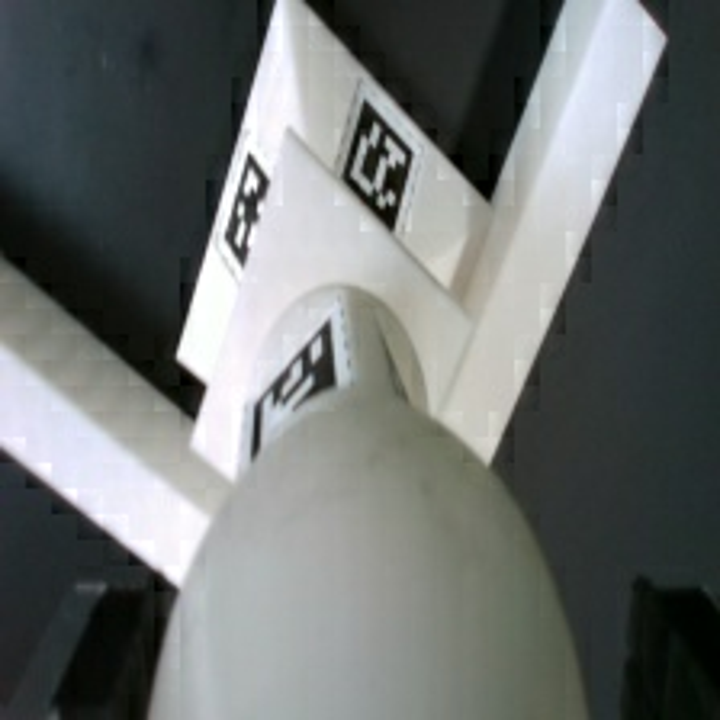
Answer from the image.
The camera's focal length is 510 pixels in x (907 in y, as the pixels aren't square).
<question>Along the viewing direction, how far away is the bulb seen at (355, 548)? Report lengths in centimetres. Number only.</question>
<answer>5.9</answer>
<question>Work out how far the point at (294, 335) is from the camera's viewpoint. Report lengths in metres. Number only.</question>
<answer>0.106</answer>
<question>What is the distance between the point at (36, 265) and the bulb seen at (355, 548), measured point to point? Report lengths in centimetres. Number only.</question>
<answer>18.0</answer>
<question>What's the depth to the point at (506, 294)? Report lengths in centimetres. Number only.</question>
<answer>16.5</answer>
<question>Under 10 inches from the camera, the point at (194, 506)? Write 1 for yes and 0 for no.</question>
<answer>1</answer>
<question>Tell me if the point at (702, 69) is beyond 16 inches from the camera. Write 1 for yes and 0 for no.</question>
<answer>0</answer>
